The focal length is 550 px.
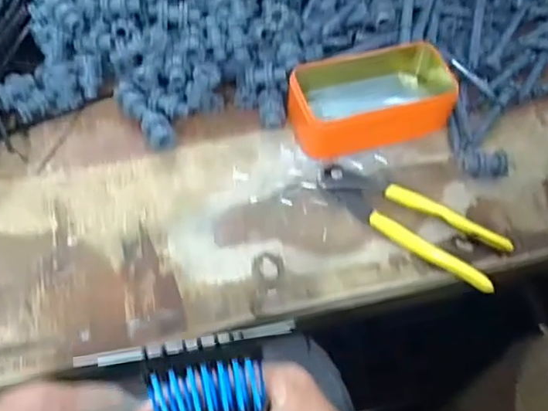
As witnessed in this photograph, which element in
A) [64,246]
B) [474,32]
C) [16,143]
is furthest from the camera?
[474,32]

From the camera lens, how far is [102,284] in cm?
42.7

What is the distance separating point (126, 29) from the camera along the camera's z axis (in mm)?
513

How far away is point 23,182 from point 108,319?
0.154m

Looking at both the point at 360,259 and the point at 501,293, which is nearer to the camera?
the point at 360,259

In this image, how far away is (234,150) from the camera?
0.500 m

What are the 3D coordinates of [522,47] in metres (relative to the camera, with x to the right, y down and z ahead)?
(0.249, -0.159, 0.552)

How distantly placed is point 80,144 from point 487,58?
40.0cm

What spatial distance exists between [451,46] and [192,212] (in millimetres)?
311

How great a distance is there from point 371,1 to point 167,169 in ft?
0.867

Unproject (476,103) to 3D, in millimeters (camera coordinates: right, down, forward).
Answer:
(199, -101, 541)

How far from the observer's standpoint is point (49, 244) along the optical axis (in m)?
0.442

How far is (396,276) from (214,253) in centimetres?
14.9

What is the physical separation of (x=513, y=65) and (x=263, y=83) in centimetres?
25.1

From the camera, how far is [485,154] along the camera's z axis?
0.485m

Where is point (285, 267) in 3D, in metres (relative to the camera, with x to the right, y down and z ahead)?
(0.009, 0.050, 0.442)

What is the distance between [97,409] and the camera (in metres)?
0.329

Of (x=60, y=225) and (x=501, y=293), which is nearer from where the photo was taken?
(x=60, y=225)

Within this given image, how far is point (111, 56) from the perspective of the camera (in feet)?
1.684

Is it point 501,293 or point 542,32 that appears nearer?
point 542,32

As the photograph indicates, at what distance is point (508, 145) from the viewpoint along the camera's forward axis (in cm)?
51.2

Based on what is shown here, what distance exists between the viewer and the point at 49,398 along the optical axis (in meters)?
0.311

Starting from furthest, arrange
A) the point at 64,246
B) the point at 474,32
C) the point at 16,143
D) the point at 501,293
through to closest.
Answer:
the point at 501,293 → the point at 474,32 → the point at 16,143 → the point at 64,246
